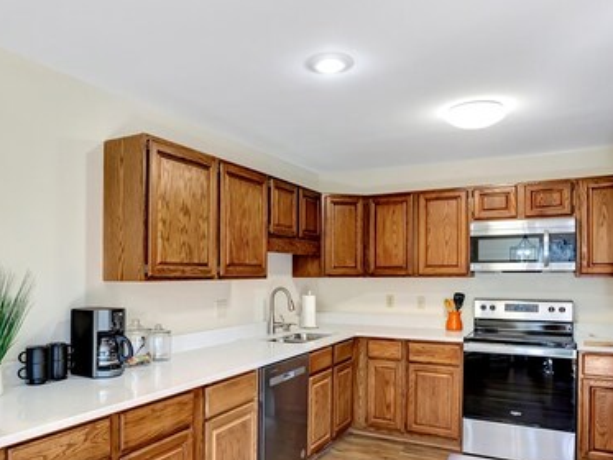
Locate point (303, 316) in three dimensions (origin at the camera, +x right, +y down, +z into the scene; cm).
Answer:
(-4, 80, 439)

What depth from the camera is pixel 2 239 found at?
2.13 metres

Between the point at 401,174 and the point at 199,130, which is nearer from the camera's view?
the point at 199,130

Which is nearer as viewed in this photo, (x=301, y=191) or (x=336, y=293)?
(x=301, y=191)

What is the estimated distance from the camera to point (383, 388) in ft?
13.0

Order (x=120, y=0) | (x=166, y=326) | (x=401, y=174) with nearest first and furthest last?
(x=120, y=0) < (x=166, y=326) < (x=401, y=174)

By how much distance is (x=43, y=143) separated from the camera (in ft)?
7.68

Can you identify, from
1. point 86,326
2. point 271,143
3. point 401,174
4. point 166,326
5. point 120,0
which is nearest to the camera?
point 120,0

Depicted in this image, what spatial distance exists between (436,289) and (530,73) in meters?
2.31

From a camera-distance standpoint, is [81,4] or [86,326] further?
[86,326]

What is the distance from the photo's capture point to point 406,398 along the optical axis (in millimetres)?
3871

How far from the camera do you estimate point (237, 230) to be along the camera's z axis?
3.13m

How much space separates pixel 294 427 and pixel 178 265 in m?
1.35

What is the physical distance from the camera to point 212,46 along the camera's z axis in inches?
88.5

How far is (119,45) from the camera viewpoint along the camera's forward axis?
221 centimetres

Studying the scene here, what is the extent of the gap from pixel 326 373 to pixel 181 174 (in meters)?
1.83

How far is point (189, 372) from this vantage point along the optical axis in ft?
7.96

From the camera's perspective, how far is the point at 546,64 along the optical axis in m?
2.50

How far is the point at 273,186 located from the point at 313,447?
190cm

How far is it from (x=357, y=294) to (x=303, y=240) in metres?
1.09

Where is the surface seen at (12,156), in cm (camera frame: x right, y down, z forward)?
(-136, -33, 220)

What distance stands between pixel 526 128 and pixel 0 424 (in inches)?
139

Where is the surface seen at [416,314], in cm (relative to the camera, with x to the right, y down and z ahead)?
(102, 80, 453)
